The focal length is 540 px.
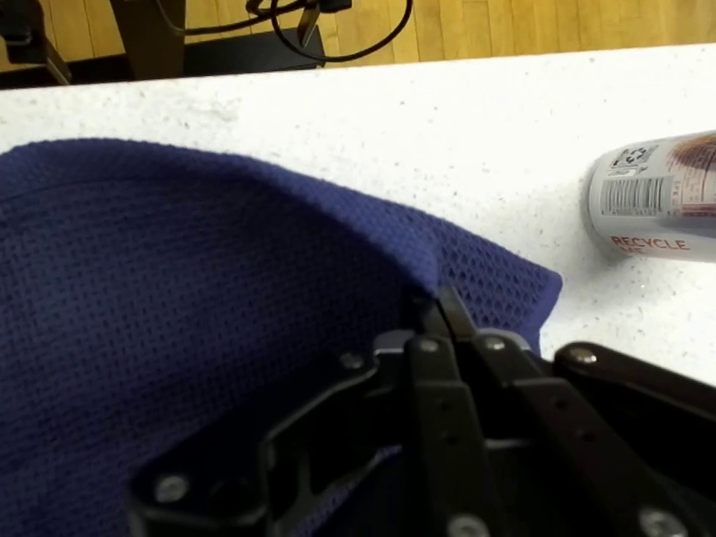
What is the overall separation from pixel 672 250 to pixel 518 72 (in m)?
0.11

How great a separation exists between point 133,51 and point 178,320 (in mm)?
675

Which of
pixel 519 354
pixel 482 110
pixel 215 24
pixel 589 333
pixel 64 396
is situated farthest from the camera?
pixel 215 24

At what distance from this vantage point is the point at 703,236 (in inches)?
8.74

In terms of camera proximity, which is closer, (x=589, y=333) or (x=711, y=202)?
(x=711, y=202)

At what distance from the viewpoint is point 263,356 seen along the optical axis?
0.22 m

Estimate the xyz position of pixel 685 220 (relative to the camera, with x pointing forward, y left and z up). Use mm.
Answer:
(226, -131, 19)

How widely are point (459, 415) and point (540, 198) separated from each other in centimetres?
20.1

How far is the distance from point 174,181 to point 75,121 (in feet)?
0.15

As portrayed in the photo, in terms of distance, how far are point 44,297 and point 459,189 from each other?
0.18 metres

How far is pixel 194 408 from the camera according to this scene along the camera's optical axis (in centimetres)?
21.6

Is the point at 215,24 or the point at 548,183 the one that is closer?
the point at 548,183

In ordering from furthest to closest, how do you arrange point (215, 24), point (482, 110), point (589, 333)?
point (215, 24)
point (589, 333)
point (482, 110)

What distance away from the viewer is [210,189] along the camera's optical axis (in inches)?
8.02

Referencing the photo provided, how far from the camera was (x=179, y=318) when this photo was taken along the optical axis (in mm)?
213

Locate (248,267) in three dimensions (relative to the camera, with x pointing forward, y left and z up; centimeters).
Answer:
(21.2, 4.3, 0.0)

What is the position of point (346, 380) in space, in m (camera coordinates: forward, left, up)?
(0.114, 0.003, -0.023)

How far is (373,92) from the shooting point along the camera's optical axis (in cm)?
24.0

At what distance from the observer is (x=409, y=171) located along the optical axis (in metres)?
0.25

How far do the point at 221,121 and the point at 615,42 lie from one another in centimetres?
135.8

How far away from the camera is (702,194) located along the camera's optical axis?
0.22 meters

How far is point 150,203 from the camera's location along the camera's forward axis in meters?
0.20

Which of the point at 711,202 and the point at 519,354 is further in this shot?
the point at 711,202
